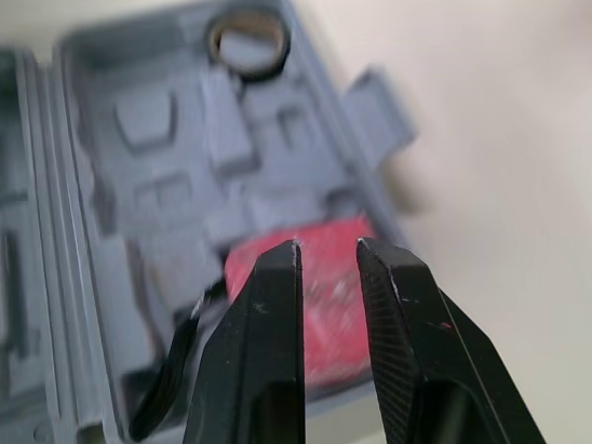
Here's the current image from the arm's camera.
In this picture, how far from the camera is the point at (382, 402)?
It's 7.6 cm away.

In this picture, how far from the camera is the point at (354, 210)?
It's 17.5 cm away.

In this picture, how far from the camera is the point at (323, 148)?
It's 18.7 cm away.

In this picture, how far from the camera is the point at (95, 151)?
It's 18.5 cm away.

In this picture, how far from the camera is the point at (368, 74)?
It's 17.8 cm away.

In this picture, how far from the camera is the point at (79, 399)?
It's 13.6 cm away.

